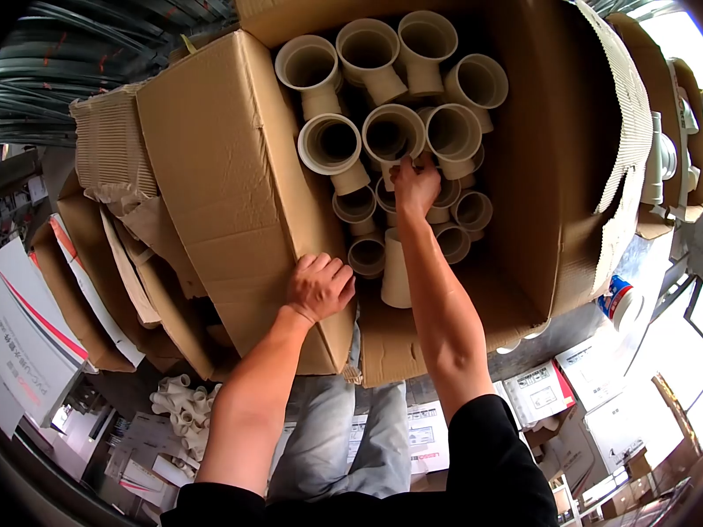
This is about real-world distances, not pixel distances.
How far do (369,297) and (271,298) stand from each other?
0.40 metres

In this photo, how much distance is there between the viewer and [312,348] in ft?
1.77

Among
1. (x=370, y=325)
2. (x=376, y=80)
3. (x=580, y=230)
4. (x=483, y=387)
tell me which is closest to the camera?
(x=483, y=387)

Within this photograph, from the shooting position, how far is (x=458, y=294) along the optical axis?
13.50 inches

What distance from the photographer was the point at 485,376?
27.3 centimetres

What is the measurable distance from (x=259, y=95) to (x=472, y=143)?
40.3cm

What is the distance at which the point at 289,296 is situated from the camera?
47.0cm

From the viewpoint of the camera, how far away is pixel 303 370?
0.57 m

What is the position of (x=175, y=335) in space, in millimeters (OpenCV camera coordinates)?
(-472, 195, 591)

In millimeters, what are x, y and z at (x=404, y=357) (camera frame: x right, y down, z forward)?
(124, 221, 598)

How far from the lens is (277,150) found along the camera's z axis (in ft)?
1.25

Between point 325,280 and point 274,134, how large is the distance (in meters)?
0.25

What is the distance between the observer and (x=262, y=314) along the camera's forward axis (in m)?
0.51

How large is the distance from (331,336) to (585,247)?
1.883 feet

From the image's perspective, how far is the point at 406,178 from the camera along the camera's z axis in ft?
1.37

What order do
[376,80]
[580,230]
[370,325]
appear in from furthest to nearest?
[370,325]
[376,80]
[580,230]

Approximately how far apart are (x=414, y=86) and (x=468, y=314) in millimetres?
466

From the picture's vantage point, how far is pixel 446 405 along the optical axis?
282mm

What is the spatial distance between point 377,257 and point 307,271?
47.2 centimetres

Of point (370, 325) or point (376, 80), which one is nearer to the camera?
point (376, 80)

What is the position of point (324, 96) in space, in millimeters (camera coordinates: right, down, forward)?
(-54, -331, 458)

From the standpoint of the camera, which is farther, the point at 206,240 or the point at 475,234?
the point at 475,234

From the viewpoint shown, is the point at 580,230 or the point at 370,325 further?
the point at 370,325
